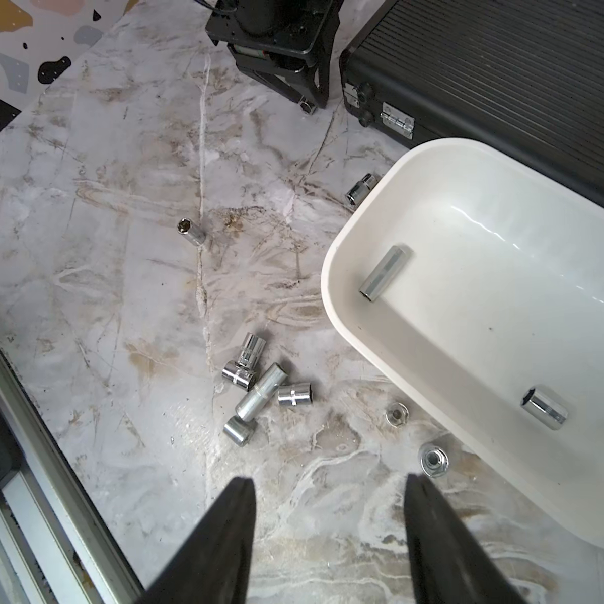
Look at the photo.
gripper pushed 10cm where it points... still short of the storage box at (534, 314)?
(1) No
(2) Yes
2

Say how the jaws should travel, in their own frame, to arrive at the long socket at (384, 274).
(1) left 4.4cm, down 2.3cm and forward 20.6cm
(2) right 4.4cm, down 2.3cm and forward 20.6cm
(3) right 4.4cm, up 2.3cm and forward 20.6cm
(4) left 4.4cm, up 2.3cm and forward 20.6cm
2

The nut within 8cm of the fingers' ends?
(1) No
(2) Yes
1

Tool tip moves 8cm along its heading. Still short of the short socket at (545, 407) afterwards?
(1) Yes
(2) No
1

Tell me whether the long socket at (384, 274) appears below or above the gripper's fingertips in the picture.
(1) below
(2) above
2

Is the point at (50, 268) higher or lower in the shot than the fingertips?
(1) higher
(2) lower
1

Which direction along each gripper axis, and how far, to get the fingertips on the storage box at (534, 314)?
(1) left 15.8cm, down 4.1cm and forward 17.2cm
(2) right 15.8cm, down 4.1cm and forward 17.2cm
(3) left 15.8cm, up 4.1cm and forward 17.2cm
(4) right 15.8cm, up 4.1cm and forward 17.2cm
2

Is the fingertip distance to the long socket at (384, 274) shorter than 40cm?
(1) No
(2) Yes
2

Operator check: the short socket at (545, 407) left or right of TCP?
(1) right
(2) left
1

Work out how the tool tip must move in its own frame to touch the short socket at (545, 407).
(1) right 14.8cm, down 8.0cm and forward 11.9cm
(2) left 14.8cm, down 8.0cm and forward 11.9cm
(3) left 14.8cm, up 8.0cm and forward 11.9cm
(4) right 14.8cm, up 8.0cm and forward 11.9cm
1

